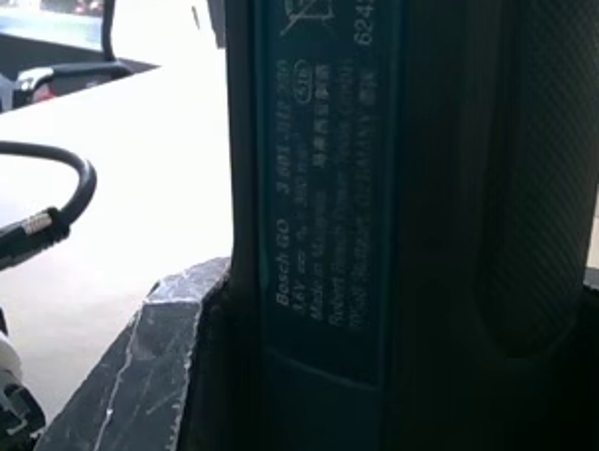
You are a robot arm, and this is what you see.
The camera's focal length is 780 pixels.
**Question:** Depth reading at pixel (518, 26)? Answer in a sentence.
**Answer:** Pixel (518, 26) sits about 2.3 inches away.

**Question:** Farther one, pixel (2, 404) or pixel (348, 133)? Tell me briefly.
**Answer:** Farther: pixel (2, 404)

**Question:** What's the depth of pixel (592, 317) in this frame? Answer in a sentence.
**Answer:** Pixel (592, 317) sits about 3.1 inches away.

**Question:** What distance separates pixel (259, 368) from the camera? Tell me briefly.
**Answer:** Approximately 3.1 inches.

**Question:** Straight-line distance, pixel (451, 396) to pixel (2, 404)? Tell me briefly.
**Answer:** About 6.7 inches apart.

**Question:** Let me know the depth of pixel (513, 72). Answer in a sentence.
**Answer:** It's about 2.4 inches away.

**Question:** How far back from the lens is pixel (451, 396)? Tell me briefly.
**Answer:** Looks like 2.7 inches.

